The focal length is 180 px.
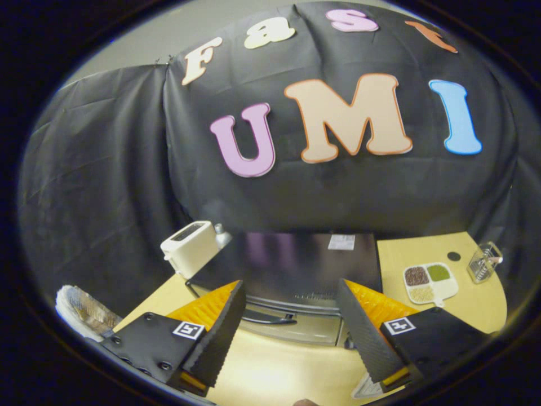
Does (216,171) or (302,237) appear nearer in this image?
(302,237)

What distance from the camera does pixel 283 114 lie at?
531 millimetres

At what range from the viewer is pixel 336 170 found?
54.8cm

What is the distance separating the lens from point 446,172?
1.212 feet

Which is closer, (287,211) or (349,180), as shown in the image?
(349,180)

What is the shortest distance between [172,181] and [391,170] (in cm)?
95.0

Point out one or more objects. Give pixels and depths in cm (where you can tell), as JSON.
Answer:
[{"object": "white toaster", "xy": [189, 248], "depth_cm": 54.9}, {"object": "clear measuring cup", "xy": [484, 262]}, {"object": "door handle", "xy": [271, 320]}, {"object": "black-topped toaster oven", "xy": [293, 265], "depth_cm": 28.5}, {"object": "woven basket", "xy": [83, 310]}]

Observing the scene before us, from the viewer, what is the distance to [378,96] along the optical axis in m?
0.376

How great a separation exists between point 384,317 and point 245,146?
683 millimetres

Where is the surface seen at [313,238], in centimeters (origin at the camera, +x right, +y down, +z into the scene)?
(8.4, 8.1, 35.0)

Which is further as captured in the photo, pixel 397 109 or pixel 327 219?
pixel 327 219

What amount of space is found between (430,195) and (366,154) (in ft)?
0.877

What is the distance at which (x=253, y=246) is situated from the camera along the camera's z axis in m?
0.366

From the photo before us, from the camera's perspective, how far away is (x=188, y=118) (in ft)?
2.328

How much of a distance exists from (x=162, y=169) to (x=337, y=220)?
2.723 ft

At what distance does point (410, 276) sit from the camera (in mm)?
335

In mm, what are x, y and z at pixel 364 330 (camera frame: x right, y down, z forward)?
(46, 76, 64)

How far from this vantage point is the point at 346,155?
0.510 m
